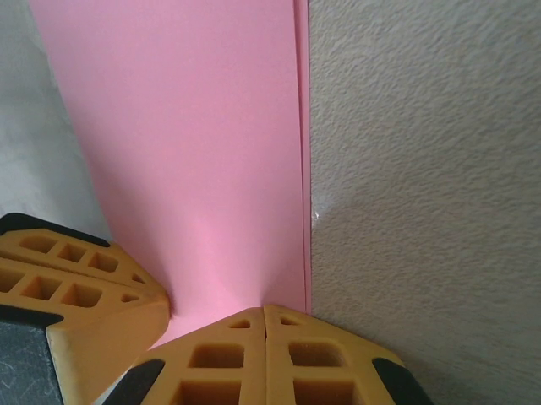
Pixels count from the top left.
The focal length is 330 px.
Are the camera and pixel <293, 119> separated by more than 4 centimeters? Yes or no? Yes.
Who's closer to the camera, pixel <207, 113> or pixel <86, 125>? Pixel <207, 113>.
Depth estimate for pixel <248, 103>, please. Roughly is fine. 7 centimeters.
